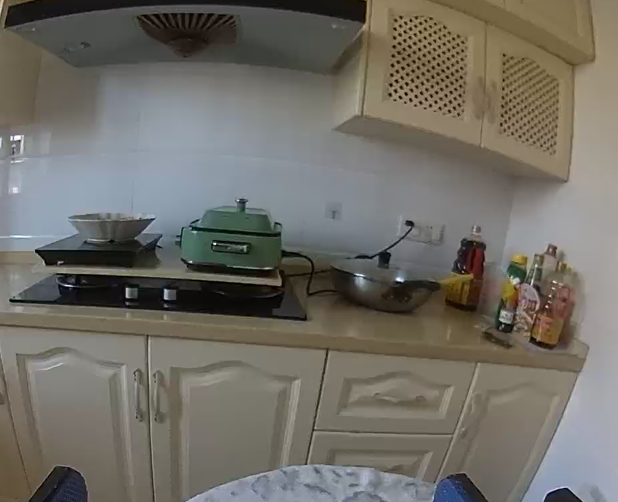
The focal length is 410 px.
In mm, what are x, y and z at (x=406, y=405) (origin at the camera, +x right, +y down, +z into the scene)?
(275, 406, 1072)

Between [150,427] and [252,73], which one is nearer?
[150,427]

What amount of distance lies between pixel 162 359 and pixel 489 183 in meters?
1.389

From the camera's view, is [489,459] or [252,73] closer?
[489,459]

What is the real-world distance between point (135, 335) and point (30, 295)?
384 mm

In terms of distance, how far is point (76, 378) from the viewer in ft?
3.119

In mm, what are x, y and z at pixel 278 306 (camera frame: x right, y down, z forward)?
(-82, 147, 1116)

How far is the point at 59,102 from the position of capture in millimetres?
1334

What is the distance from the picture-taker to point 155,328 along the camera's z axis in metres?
0.948

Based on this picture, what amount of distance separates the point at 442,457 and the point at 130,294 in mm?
1021

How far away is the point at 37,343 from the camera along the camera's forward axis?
91.8 centimetres

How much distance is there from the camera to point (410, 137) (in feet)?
4.471

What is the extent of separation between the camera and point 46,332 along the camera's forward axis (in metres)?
0.918

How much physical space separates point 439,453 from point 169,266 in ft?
3.147

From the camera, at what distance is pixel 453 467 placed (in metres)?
1.140

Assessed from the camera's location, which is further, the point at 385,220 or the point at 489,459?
the point at 385,220

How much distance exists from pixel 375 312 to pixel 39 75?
1.500 metres

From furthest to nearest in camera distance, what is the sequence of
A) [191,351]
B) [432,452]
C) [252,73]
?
1. [252,73]
2. [432,452]
3. [191,351]

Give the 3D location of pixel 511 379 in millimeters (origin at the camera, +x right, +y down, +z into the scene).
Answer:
(608, 341, 1100)

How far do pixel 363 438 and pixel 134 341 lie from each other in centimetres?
67.1

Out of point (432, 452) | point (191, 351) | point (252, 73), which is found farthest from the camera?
point (252, 73)

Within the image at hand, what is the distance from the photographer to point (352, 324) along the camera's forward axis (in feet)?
3.537

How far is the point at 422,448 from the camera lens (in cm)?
111.2
